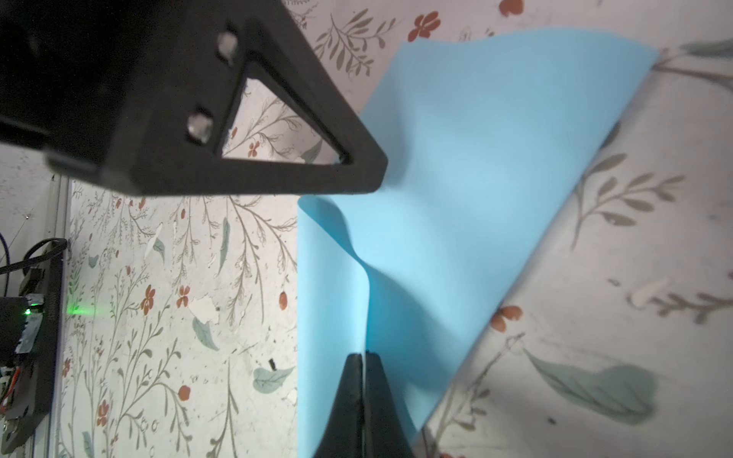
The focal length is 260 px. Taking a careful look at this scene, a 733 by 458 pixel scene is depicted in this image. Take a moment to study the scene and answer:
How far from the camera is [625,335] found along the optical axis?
69 mm

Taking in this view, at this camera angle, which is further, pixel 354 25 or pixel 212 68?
pixel 354 25

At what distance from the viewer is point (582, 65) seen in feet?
0.292

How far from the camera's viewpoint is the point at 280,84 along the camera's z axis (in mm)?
93

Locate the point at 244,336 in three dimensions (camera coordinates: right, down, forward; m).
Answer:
(-0.063, 0.056, 0.135)

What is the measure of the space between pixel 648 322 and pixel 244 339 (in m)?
0.157

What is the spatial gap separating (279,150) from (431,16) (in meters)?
0.108

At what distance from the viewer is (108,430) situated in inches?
6.77

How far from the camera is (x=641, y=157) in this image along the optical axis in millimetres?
77

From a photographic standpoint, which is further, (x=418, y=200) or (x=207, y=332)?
(x=207, y=332)

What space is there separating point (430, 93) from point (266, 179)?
3.30 inches

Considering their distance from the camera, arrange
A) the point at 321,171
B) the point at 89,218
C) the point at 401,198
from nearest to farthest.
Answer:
1. the point at 321,171
2. the point at 401,198
3. the point at 89,218

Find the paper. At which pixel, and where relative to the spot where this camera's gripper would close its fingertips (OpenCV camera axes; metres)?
(475, 158), offset (0.044, -0.074, 0.005)

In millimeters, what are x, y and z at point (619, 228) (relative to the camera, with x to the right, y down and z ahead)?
(75, 1, 75)

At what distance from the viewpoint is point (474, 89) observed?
10.7 cm

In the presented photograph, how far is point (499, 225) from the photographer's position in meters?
0.090

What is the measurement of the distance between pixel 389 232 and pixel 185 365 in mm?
145

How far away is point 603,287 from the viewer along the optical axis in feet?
0.242
